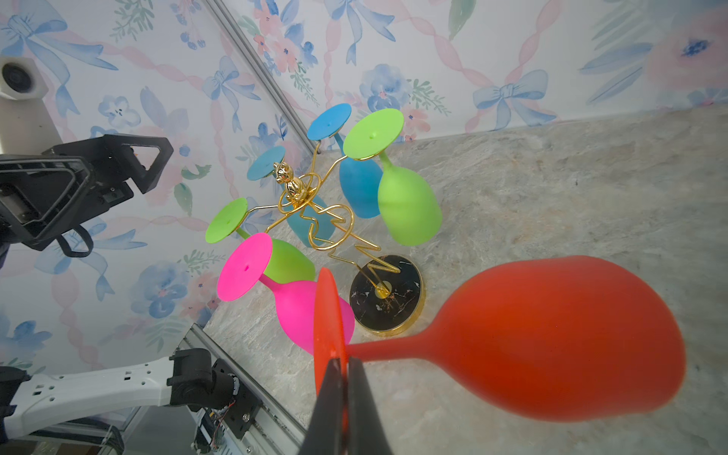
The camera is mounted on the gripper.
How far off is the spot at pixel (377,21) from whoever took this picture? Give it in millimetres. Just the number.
593

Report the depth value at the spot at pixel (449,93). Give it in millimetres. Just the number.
634

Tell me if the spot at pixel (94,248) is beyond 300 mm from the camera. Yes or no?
yes

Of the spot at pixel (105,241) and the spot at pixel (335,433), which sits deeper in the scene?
spot at pixel (105,241)

